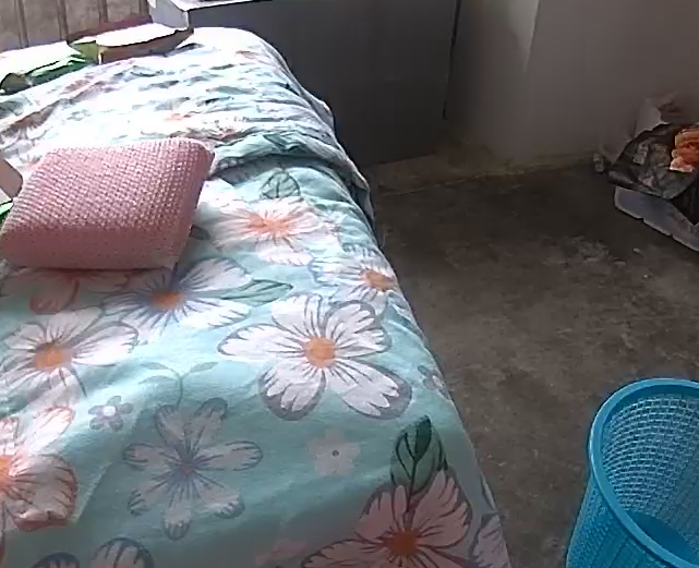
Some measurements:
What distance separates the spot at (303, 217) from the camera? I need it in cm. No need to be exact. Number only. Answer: 36
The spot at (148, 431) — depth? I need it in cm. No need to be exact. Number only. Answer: 23
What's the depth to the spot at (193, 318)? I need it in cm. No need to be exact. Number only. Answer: 29
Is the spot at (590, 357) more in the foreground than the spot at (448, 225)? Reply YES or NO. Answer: YES
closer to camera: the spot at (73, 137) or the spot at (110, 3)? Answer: spot at (73, 137)
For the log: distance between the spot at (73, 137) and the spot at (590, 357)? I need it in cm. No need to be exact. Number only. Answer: 84
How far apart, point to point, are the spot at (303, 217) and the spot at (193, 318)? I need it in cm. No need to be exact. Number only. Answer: 10
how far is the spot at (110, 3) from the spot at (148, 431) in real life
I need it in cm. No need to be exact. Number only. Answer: 243
